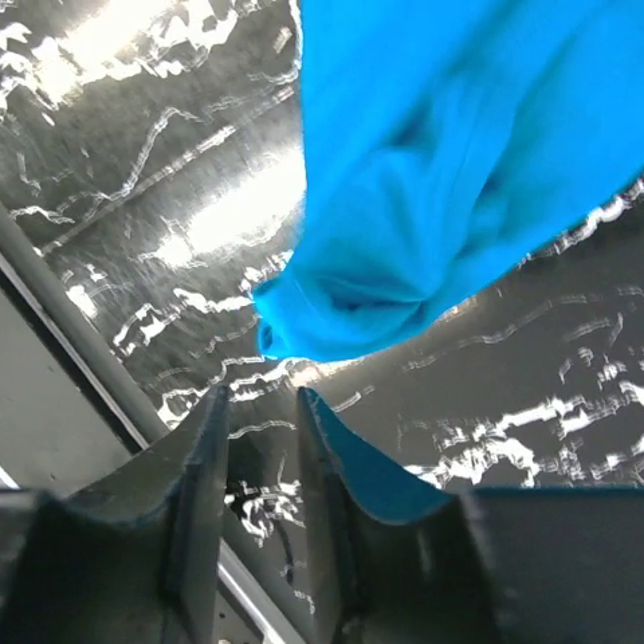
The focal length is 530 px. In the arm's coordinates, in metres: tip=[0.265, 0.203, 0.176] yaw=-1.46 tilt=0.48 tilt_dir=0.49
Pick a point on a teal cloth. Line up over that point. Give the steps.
Teal cloth: pixel (471, 124)
Spot straight below the gripper: (312, 261)
Offset right in the picture ~ 0.069 m
Offset up in the picture ~ 0.065 m
Picture right, in the arm's axes = (cos(yaw), sin(yaw)) = (cos(-1.46), sin(-1.46)) = (0.111, -0.994)
Picture up, in the arm's axes = (-sin(yaw), cos(yaw)) = (0.994, 0.111)
Move = offset right * picture right + offset up * picture up = 0.069 * (0.111, -0.994) + 0.065 * (0.994, 0.111) = (0.072, -0.061) m
Target = tip + move = (0.265, 0.203) + (0.072, -0.061) = (0.337, 0.142) m
Distance to move = sqrt(0.072**2 + (-0.061)**2) = 0.094 m
Lined up to begin with (within 0.02 m)? 0.094 >= 0.02, so no
